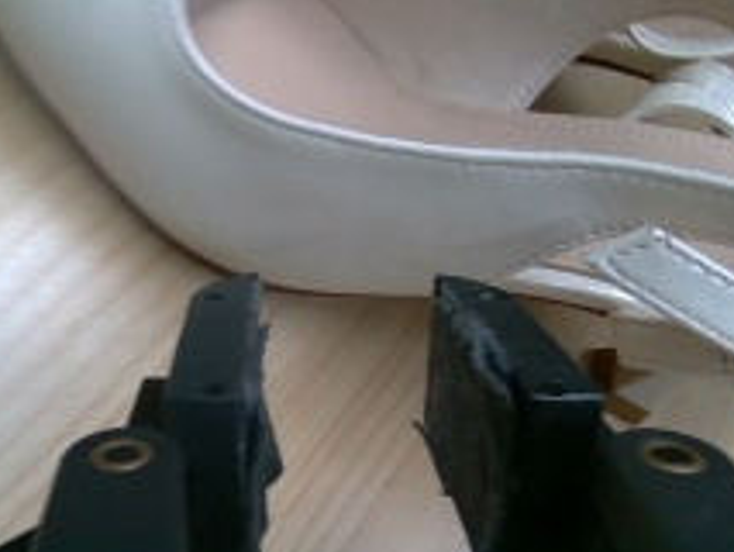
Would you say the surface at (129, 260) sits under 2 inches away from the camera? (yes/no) no
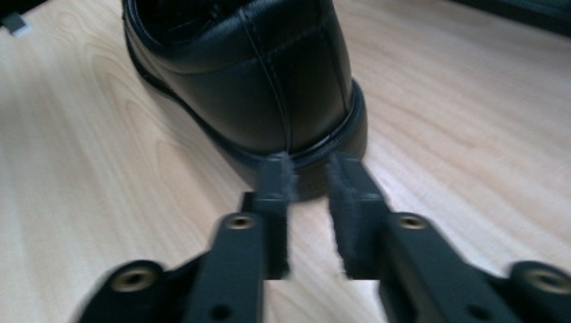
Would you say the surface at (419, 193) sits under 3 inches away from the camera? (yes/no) no
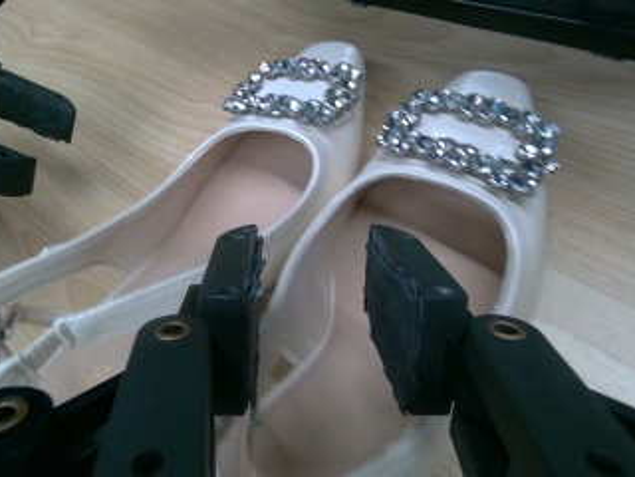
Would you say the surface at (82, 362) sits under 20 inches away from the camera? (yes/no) yes
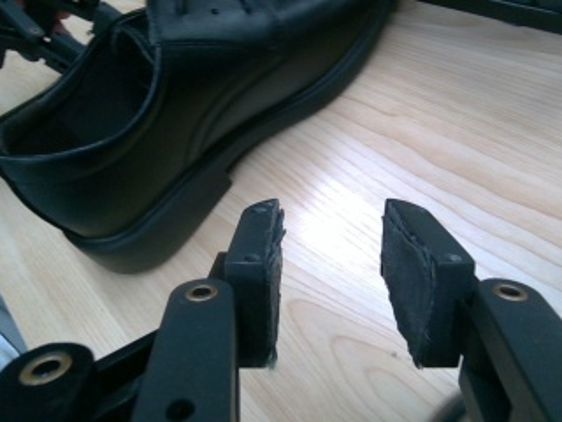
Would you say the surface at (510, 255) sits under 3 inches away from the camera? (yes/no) no
